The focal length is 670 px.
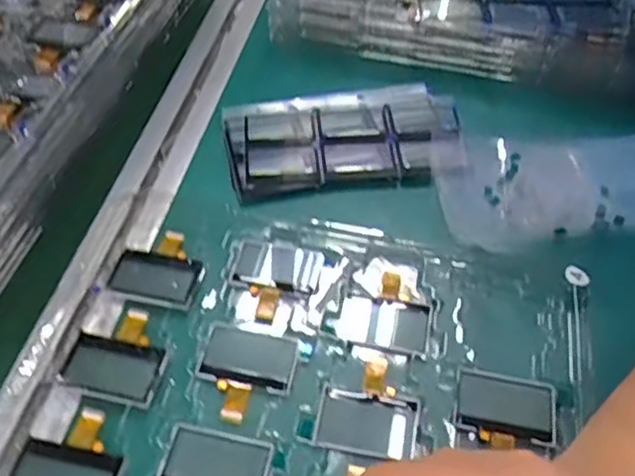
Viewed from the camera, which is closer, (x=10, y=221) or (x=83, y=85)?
(x=10, y=221)

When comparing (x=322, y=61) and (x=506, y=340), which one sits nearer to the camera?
(x=506, y=340)

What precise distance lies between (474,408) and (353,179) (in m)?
0.16

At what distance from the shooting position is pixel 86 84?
1.359ft

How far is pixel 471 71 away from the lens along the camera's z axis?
1.558ft

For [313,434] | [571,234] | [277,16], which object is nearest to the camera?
[313,434]

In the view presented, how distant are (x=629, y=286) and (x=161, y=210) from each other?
267 mm

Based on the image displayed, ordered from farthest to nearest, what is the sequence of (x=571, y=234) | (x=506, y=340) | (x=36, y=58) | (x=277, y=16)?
(x=277, y=16)
(x=36, y=58)
(x=571, y=234)
(x=506, y=340)

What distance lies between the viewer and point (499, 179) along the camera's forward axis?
406 millimetres

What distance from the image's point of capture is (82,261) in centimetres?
36.4

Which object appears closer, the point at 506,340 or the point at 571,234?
the point at 506,340

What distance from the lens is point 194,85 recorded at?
1.560ft

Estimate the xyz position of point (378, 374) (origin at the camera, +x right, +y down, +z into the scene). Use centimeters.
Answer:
(3.0, 6.7, 32.5)

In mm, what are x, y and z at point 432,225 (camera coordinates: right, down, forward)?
(67, -7, 394)

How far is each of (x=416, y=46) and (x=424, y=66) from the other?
0.050 ft

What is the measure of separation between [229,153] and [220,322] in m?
0.13

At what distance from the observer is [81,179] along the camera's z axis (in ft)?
1.34

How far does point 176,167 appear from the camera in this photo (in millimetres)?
418

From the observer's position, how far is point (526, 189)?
0.40 metres

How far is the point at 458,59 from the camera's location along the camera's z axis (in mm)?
470

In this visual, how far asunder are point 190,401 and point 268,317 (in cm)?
6.0

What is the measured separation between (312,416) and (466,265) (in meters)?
0.12

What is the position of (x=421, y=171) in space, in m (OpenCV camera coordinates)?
(0.064, -0.041, 0.412)
